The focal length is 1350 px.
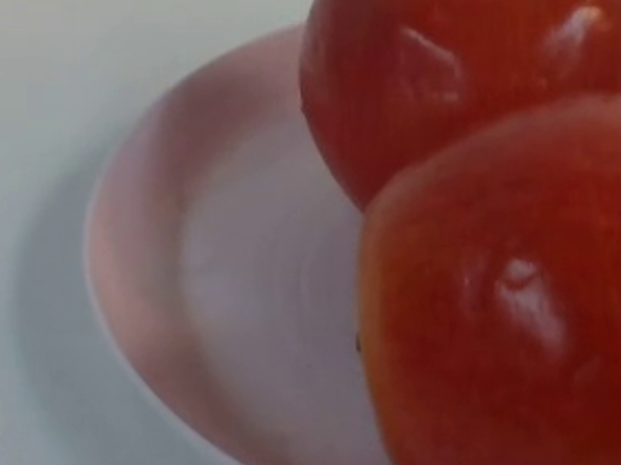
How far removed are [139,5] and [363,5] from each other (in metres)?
0.143

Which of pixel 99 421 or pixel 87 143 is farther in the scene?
pixel 87 143

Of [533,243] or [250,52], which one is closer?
[533,243]

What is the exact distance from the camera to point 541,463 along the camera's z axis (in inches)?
8.48

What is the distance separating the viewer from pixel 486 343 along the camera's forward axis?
0.705ft

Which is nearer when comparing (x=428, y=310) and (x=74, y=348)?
(x=428, y=310)

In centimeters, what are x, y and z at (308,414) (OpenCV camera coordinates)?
(0.0, 3.8, 28.1)

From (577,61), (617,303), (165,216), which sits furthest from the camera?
(165,216)

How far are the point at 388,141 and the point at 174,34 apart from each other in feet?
0.438

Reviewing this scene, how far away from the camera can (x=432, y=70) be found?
27.0 centimetres

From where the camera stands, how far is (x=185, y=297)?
30.6 centimetres

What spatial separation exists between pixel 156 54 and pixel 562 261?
0.202 metres

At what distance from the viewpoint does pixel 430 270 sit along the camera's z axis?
222 millimetres

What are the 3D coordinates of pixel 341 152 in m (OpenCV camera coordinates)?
(0.007, -0.017, 0.294)

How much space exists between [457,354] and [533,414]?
0.015 m

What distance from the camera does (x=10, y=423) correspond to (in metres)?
0.279

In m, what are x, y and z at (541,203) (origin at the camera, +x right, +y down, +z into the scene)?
(0.036, -0.004, 0.215)

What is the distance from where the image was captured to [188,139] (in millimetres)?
337

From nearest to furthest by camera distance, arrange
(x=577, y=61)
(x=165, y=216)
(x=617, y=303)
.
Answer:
(x=617, y=303), (x=577, y=61), (x=165, y=216)

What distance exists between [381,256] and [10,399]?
0.316 ft

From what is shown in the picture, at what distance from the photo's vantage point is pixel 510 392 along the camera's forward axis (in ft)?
0.700

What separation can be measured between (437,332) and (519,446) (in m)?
0.022

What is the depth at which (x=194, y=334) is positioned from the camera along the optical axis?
0.297 meters
